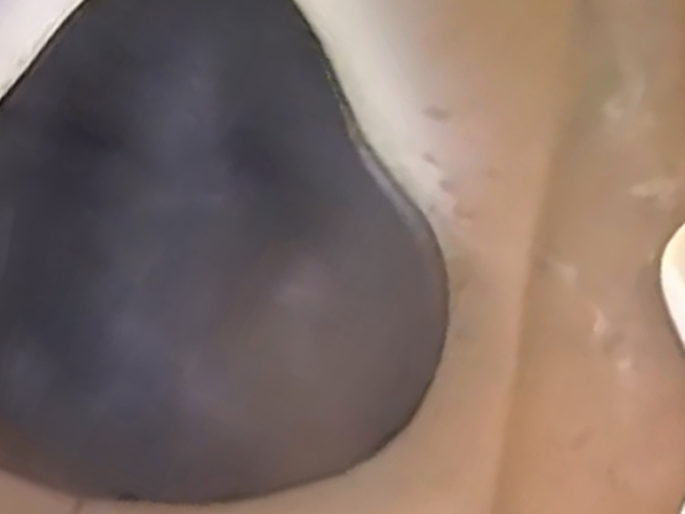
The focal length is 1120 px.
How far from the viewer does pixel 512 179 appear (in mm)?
737

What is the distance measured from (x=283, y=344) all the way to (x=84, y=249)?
5.34 inches

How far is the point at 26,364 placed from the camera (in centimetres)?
67.4

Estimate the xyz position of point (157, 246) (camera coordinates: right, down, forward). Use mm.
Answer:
(-113, -7, 684)

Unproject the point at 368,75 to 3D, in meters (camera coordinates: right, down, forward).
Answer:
(0.017, -0.122, 0.759)

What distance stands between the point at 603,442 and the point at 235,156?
28.4 cm

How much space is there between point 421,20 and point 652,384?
0.926ft

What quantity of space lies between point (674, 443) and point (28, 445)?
38.9cm

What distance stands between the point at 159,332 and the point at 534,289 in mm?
235

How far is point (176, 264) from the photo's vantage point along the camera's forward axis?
683mm

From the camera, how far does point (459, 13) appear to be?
77.4cm

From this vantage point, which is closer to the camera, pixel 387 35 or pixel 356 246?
pixel 356 246

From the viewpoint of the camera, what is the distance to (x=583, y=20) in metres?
0.767

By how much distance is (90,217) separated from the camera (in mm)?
687

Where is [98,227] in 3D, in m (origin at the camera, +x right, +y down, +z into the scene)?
(-0.151, -0.018, 0.685)

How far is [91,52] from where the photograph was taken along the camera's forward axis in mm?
736

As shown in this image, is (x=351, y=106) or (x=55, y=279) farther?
(x=351, y=106)

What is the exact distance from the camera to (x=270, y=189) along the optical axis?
69.2cm

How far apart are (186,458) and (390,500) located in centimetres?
12.4

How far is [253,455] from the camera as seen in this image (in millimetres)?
677
